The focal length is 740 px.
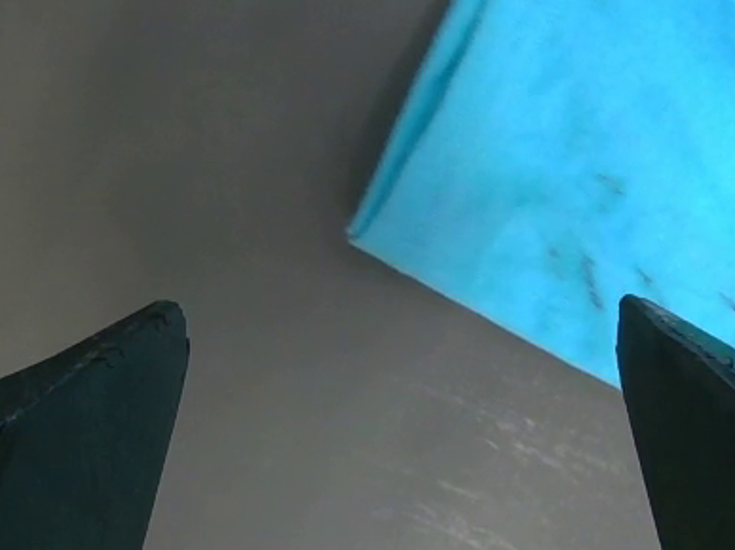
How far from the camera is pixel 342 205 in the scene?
196 mm

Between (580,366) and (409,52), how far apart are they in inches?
3.86

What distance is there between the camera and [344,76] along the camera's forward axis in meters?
0.19

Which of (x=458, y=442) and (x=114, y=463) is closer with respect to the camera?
(x=114, y=463)

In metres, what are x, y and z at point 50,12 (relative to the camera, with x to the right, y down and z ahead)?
(-0.078, -0.065, 0.181)

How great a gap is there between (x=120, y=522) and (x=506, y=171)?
0.405 ft

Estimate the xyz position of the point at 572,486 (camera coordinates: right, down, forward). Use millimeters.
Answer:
(59, 60, 214)

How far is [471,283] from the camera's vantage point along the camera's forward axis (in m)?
0.20

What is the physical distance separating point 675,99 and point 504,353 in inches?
3.30

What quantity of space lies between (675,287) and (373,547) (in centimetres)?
11.1

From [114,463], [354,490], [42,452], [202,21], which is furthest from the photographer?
[354,490]

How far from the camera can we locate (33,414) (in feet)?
0.30

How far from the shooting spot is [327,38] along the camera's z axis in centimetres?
18.9

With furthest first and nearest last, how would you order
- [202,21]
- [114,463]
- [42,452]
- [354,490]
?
[354,490] > [202,21] > [114,463] > [42,452]

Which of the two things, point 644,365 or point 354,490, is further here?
point 354,490

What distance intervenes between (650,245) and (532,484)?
7.5 centimetres

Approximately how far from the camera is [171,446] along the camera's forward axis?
0.20 m

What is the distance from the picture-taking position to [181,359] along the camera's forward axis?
0.15 m

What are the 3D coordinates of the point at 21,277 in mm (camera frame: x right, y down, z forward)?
(-87, 1, 189)

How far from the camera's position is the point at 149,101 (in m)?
0.19

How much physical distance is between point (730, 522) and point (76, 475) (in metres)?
0.09

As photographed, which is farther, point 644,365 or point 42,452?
point 644,365

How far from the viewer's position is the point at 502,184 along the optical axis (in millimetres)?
193
